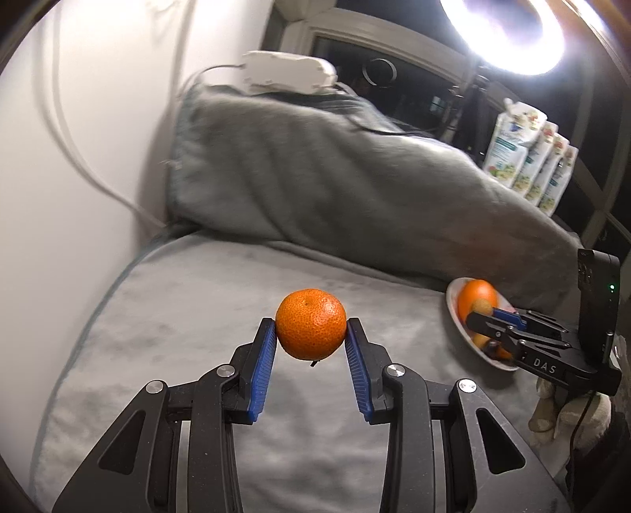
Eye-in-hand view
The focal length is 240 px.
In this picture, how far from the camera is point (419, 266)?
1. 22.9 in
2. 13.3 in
2
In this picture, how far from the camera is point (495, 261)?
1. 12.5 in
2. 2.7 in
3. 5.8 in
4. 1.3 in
1
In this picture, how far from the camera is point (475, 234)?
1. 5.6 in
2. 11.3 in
2
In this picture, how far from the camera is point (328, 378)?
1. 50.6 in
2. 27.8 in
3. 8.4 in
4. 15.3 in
3
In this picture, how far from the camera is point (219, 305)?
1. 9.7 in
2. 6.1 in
1
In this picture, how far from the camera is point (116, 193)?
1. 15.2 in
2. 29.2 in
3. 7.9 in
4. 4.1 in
3
